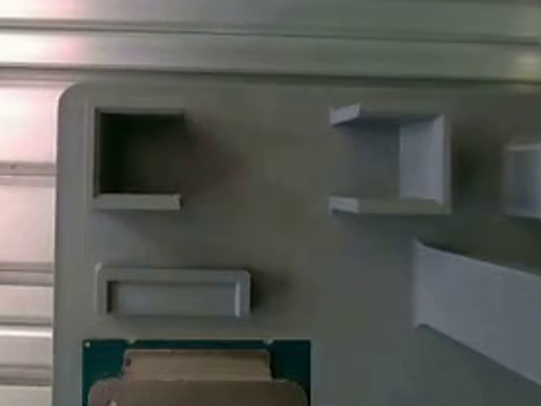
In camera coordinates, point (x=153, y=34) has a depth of 12.1in.
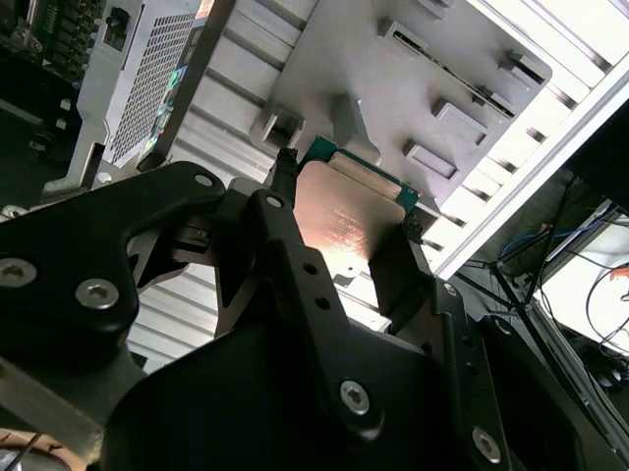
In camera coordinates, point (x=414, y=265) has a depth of 5.1in.
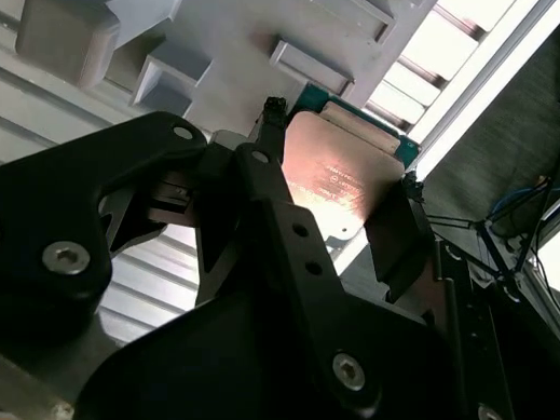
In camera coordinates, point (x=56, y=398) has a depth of 2.3in.
